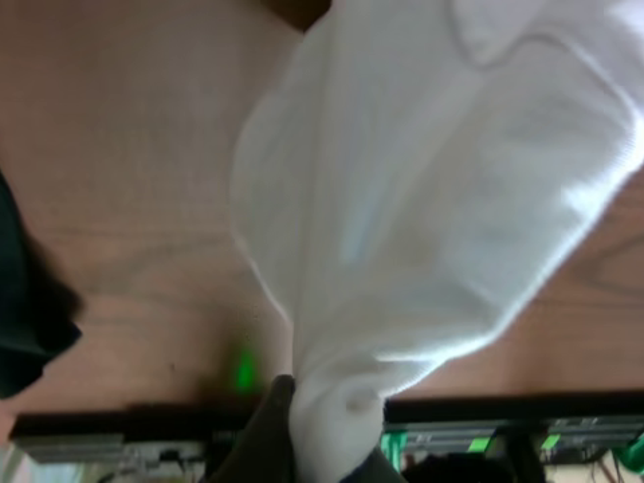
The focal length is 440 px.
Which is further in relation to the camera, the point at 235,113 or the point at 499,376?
the point at 499,376

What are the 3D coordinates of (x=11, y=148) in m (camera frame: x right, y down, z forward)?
(-0.149, -0.045, 0.202)

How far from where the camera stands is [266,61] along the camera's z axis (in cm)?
18.2

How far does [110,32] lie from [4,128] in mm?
74

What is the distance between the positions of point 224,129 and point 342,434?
0.165 m

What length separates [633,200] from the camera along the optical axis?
0.241 meters

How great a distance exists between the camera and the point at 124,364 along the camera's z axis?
0.331 m

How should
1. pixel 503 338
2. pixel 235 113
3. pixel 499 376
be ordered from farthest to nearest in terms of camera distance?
1. pixel 499 376
2. pixel 503 338
3. pixel 235 113

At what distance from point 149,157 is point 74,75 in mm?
47

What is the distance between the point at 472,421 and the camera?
376 mm

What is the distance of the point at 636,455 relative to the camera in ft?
1.347

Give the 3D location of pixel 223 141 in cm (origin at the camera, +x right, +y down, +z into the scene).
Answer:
(-4.7, -4.8, 20.6)

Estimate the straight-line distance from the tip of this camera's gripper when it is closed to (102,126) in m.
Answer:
0.166

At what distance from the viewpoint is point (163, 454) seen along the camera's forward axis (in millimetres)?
385

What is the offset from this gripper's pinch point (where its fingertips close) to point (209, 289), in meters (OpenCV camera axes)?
(-0.068, -0.003, 0.182)

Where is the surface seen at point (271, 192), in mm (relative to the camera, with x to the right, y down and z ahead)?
(-26, -25, 220)

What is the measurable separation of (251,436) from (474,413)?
1.190 ft

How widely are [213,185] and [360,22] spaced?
0.346 ft

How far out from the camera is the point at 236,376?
0.349 metres

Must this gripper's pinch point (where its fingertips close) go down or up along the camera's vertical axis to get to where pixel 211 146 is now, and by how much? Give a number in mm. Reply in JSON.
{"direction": "up", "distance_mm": 79}

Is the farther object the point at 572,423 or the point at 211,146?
the point at 572,423

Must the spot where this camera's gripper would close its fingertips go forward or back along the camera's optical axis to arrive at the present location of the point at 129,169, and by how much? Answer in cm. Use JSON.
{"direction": "forward", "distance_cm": 11.9}

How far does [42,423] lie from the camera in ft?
1.276

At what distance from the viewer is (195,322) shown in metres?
0.299

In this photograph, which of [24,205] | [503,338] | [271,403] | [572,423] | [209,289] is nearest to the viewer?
[271,403]

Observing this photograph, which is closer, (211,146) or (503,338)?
(211,146)

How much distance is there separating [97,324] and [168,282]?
7.2 cm
